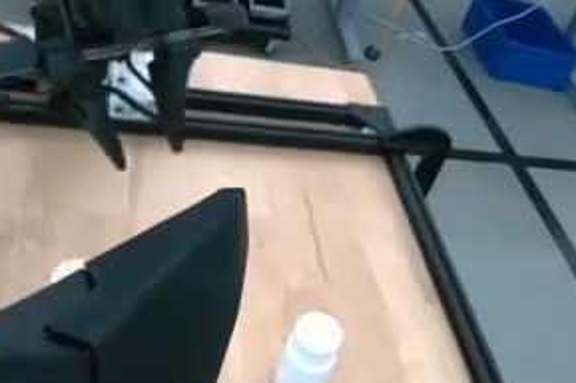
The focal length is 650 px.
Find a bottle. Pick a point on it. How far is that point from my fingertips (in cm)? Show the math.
Where the fingertips would meet: pixel (426, 213), depth ≈ 10.9 cm
Bottle: pixel (309, 358), depth ≈ 48.2 cm
Ahead = object depth - fingertip depth = 48.2 - 10.9 = 37.3 cm
Right of the fingertips ≈ -5.1 cm
Down from the fingertips ≈ 17.2 cm
Distance = √(ahead² + right² + down²) = √(37.3² + (-5.1)² + 17.2²) = 41.4 cm
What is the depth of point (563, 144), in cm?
262.2
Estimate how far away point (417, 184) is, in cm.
76.0
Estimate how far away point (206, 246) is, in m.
0.085
